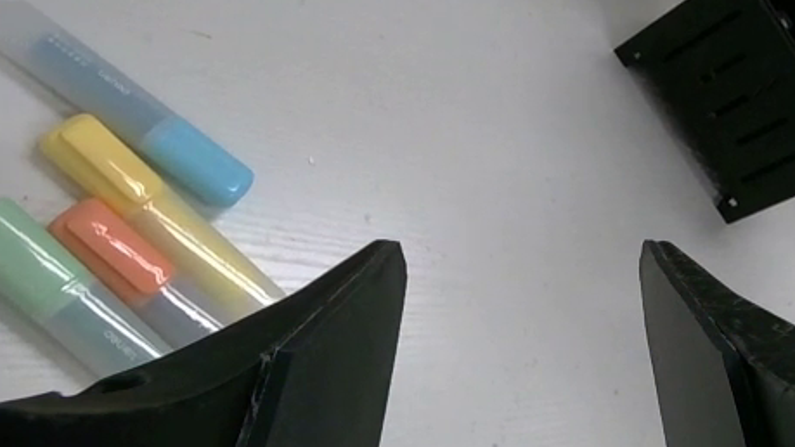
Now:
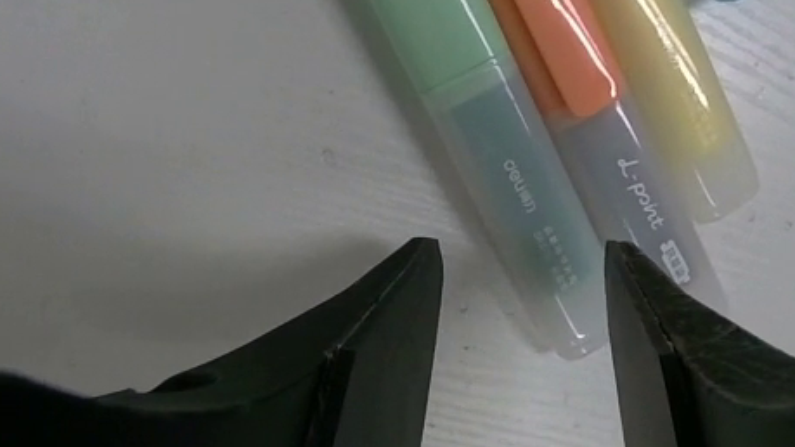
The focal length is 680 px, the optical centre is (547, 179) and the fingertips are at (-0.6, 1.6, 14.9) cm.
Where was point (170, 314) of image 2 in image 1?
out of view
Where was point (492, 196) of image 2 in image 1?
[103, 357]
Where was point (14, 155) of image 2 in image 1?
out of view
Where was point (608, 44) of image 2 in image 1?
[156, 250]
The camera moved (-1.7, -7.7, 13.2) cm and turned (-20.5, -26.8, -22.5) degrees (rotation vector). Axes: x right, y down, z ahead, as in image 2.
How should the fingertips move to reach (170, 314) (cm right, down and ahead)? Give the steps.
Match in image 1: out of view, so can't triangulate
Depth ~ 15.0 cm
Right of the camera = (x - centre x) * depth / focal length = (170 - 547) * 15.0 / 680 = -8.3 cm
Down from the camera = (y - centre y) * depth / focal length = (314 - 179) * 15.0 / 680 = 3.0 cm
From the fingertips = (right, down, depth) - fingertips = (-8.3, 3.0, 15.0) - (-0.6, 1.6, 14.9) = (-7.7, 1.4, 0.1) cm
Would the fingertips close on that exact spot? no
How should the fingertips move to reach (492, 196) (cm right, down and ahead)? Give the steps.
Match in image 1: (103, 357)
Lens distortion: small
Without the rotation = (103, 357) rotated by (20.5, 26.8, 22.5) degrees = (482, 5)
Shift in y = 5 - 196 = -191 px
Pixels from centre = 5 - 179 = -174 px
Depth = (focal length * move down - pixels from centre * move ahead) / shift = (680 * (-7.7) - (-174) * 13.2) / (-191) = (-5236 - (-2296.8)) / (-191) = -2939.2 / (-191) = 15.4 cm
Right of the camera = (x - centre x) * depth / focal length = (492 - 547) * 15.4 / 680 = -1.2 cm
Down from the camera = (y - centre y) * depth / focal length = (196 - 179) * 15.4 / 680 = 0.4 cm
From the fingertips = (right, down, depth) - fingertips = (-1.2, 0.4, 15.4) - (-0.6, 1.6, 14.9) = (-0.6, -1.2, 0.5) cm
Would the fingertips close on that exact spot? maybe
